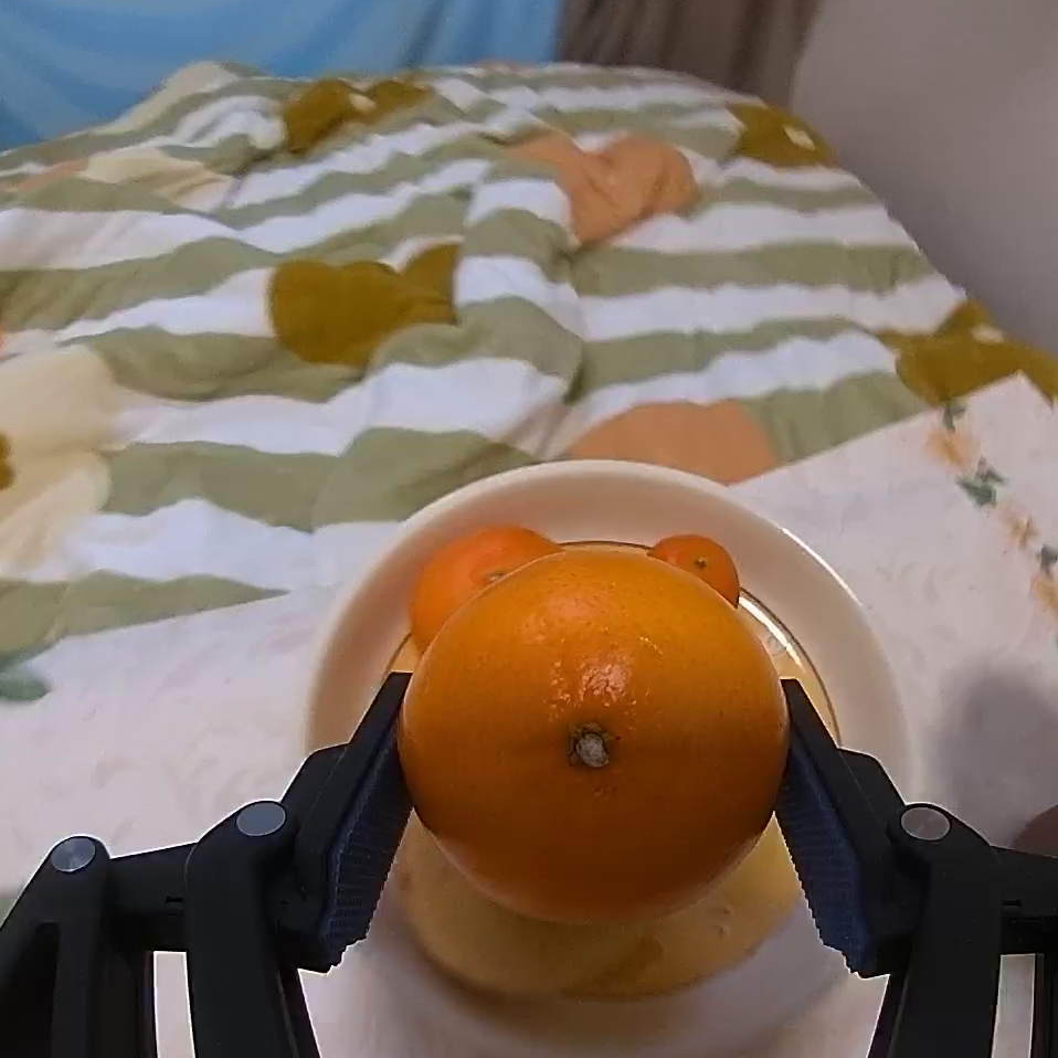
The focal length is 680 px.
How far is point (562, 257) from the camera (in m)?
0.64
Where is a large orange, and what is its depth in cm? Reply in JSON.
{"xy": [591, 728], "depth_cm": 8.0}
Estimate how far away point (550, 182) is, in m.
0.65
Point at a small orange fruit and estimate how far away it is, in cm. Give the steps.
Position in the image: (487, 553)
Opposite edges: (410, 616), (527, 528)
Size in the image = √((527 - 410)² + (616 - 528)²) = 146 px
True size ≈ 4.5 cm
Depth = focal length × true size / size in the image = 680 × 4.5 / 146 = 21.0 cm
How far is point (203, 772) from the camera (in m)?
0.20
